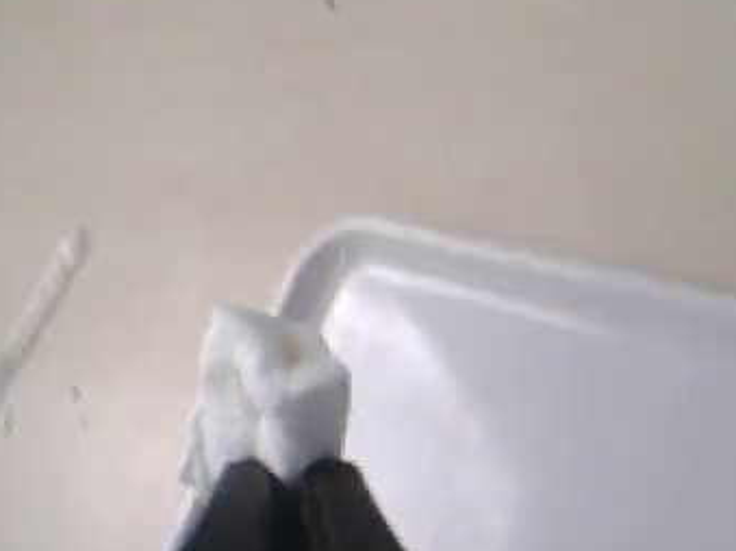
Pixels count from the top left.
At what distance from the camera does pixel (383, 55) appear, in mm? Around 433 mm
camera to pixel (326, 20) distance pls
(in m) Around 0.459 m
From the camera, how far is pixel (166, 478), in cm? Around 41.3 cm
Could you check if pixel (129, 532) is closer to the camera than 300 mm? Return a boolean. False
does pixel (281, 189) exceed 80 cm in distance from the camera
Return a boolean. False
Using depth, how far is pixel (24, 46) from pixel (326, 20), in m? Around 0.220 m
